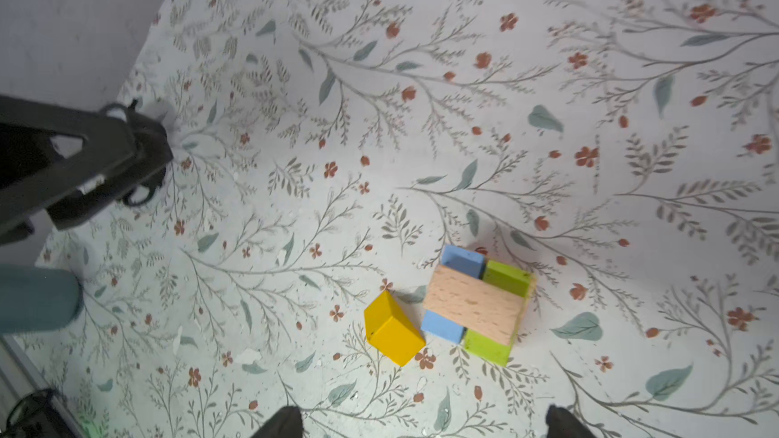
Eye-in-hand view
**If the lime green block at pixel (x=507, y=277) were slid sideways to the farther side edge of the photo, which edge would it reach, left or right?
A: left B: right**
A

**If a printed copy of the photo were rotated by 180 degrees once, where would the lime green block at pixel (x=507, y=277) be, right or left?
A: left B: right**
A

